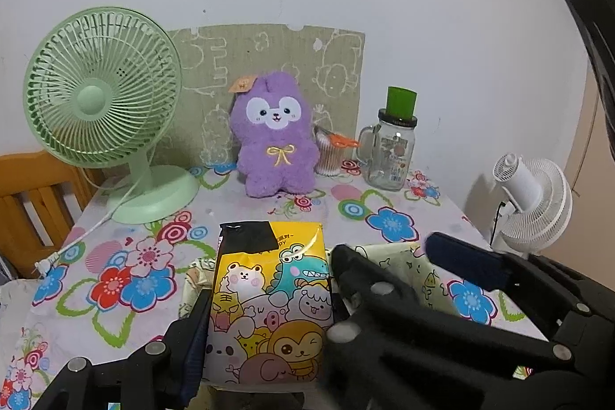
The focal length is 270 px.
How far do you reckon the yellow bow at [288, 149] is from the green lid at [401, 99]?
0.211 m
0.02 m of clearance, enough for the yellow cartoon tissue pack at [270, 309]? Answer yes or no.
no
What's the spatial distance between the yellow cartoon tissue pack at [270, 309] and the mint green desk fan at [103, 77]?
0.296 m
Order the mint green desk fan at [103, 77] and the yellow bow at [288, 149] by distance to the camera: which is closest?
the mint green desk fan
